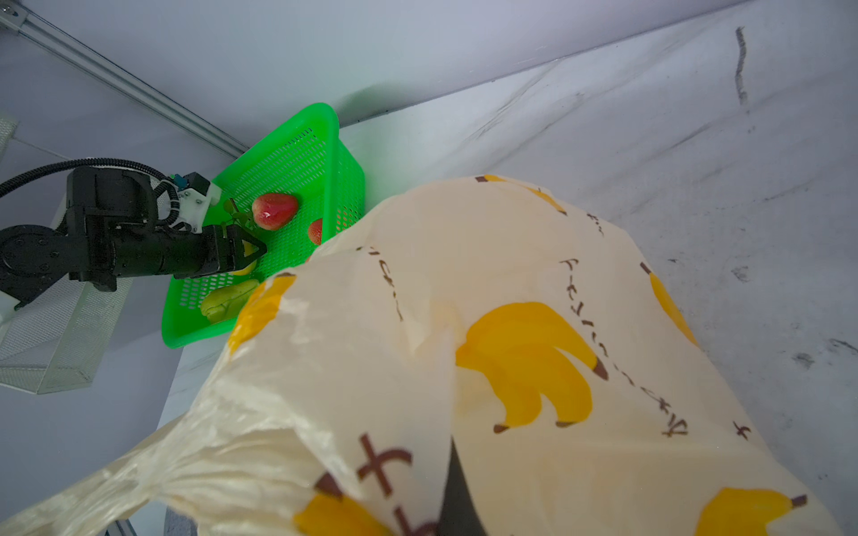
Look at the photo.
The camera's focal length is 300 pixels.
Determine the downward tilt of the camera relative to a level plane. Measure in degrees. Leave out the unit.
55
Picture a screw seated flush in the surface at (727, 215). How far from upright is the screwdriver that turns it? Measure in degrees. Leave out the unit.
0
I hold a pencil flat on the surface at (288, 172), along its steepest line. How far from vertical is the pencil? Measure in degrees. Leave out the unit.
15
